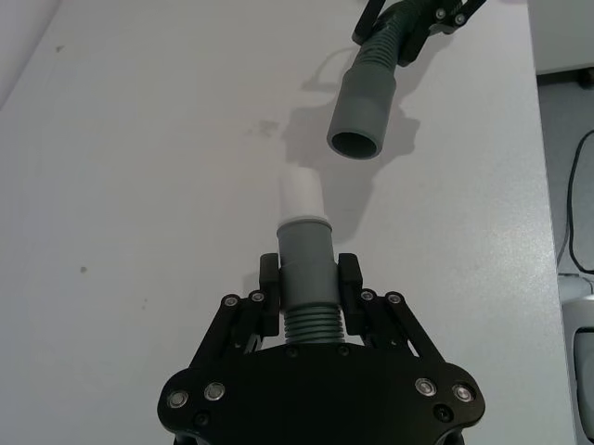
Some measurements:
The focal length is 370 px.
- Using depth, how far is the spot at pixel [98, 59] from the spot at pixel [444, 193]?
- 0.374 m.
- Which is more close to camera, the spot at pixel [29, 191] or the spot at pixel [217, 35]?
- The spot at pixel [29, 191].
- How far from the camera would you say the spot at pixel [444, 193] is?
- 0.250 m.
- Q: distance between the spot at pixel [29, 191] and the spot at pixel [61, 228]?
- 0.060 m.
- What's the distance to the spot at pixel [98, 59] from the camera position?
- 0.386 m.
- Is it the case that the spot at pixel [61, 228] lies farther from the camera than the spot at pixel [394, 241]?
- Yes.
